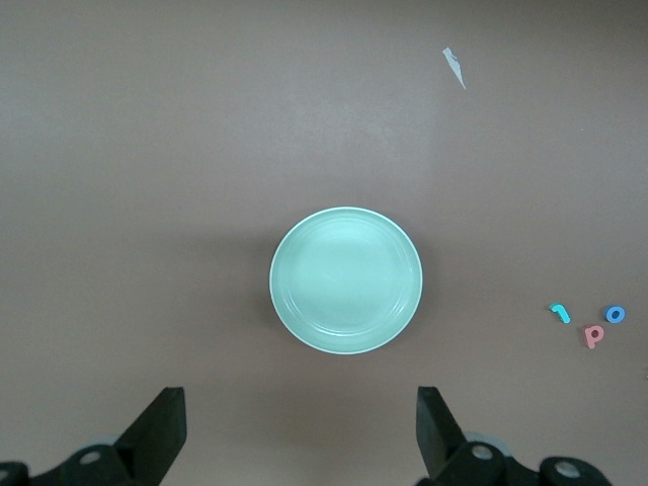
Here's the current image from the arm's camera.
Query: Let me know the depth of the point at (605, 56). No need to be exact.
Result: 481 millimetres
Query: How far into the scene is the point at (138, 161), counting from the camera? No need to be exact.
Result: 503 millimetres
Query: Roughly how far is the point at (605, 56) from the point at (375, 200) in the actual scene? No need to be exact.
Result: 334 millimetres
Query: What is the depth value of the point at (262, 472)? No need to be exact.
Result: 585 millimetres
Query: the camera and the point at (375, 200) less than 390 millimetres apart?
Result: no
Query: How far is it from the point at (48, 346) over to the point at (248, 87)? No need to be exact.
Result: 454 millimetres
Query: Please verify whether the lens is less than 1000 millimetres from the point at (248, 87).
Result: yes
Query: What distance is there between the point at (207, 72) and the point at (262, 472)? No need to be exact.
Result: 567 millimetres
